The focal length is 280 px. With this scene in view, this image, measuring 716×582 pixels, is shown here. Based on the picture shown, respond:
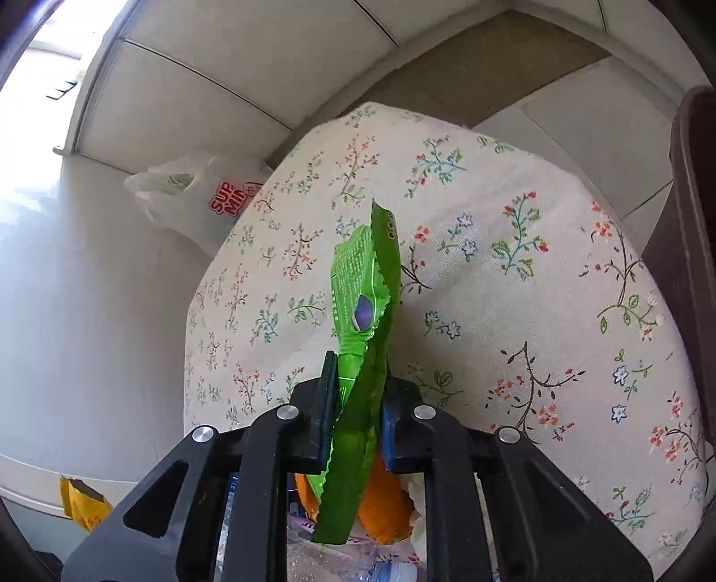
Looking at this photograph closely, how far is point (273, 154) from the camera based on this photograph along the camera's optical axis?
768 mm

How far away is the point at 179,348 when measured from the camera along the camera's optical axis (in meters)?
0.57

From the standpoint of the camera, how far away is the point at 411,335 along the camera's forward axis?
0.16 metres

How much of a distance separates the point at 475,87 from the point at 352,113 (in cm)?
42.1

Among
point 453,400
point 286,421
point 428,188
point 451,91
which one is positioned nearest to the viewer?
point 286,421

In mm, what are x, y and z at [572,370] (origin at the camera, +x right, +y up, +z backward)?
(102, -38, -99)

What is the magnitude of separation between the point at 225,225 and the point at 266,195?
1.449 ft

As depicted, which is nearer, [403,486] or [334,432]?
[334,432]

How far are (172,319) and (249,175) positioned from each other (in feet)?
1.45

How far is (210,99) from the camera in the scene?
53.0cm

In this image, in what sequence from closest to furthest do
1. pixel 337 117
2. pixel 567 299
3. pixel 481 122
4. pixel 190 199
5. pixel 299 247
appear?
pixel 567 299
pixel 299 247
pixel 481 122
pixel 190 199
pixel 337 117

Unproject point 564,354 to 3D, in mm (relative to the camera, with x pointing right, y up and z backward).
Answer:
(100, -30, -104)

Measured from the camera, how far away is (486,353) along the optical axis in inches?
5.12

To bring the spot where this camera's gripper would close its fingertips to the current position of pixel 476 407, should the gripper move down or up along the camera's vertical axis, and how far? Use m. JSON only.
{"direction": "down", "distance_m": 0.023}

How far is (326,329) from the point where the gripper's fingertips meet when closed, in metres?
0.08

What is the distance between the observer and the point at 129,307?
1.649 feet

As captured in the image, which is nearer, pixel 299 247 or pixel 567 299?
pixel 567 299

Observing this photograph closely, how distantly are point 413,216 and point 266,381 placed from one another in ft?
0.63

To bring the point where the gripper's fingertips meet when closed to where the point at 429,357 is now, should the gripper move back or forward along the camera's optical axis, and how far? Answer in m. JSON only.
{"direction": "forward", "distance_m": 0.020}

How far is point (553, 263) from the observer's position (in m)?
0.12

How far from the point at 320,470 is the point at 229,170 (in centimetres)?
76.8

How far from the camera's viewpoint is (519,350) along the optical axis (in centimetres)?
11.9

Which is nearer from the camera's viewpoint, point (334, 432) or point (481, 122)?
point (334, 432)

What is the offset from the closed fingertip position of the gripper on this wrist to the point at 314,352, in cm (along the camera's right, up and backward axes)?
(-3.4, -0.9, -7.7)

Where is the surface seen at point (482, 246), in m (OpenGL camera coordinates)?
(0.070, 0.026, -0.144)

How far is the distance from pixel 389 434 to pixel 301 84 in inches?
32.07

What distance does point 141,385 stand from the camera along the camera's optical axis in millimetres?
453
